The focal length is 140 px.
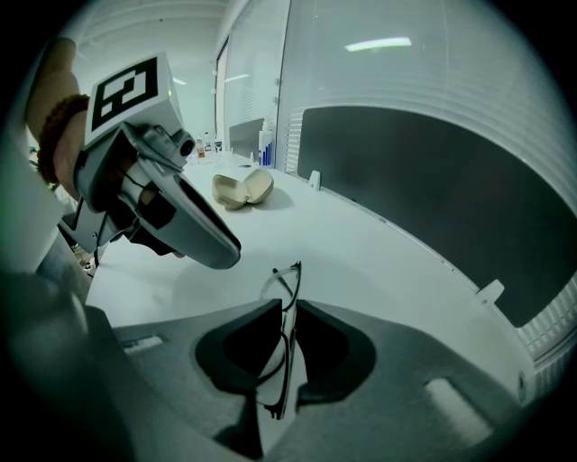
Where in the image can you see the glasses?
(291, 276)

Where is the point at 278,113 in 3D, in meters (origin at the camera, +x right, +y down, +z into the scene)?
(-0.050, -0.562, 0.530)

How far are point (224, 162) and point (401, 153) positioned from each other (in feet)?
2.988

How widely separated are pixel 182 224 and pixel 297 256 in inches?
5.79

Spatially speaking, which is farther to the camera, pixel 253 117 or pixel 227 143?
pixel 227 143

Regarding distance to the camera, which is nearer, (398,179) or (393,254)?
(393,254)

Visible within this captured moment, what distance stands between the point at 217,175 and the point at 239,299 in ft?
1.130

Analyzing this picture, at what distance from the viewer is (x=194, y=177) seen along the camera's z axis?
51.8 cm

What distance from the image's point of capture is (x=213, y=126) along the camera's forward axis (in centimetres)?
189.1

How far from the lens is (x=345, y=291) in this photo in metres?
0.148

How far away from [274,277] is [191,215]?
115mm

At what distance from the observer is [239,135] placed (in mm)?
926

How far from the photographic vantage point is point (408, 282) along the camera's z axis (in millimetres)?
155

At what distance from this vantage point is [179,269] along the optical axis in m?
0.150

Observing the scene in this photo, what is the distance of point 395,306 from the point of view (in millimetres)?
129

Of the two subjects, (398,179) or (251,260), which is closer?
(251,260)

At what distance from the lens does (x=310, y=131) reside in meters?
0.382

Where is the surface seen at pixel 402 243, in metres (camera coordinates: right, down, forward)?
(0.234, 0.025, 0.231)
